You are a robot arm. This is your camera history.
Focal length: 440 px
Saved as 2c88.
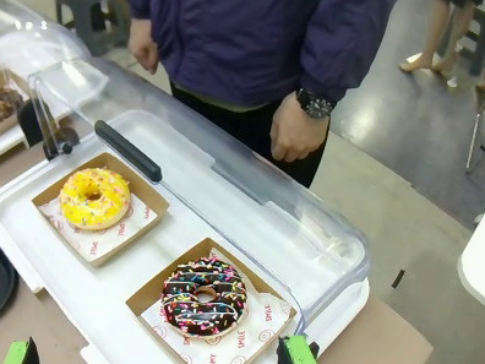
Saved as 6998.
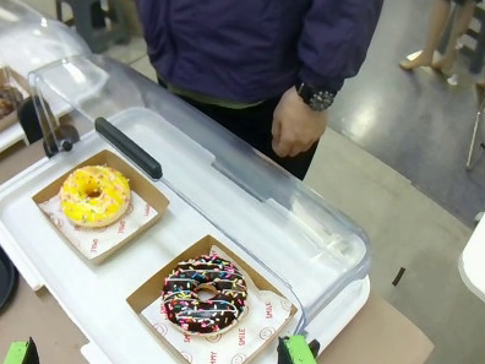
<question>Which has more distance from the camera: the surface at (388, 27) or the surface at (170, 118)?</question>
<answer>surface at (388, 27)</answer>
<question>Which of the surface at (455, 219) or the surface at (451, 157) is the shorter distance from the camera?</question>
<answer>surface at (455, 219)</answer>
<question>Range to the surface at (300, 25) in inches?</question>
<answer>24.8</answer>
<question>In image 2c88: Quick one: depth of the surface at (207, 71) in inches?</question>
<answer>28.8</answer>
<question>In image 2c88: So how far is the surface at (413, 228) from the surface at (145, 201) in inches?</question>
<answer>50.8</answer>
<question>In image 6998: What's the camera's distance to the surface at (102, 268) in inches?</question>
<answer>20.2</answer>
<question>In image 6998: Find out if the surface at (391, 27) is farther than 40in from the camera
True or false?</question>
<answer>true</answer>
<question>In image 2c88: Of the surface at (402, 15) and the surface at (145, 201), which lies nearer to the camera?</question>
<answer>surface at (145, 201)</answer>
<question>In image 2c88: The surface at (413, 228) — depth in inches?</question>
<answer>63.1</answer>
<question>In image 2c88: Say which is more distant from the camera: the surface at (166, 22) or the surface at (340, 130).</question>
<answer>surface at (340, 130)</answer>
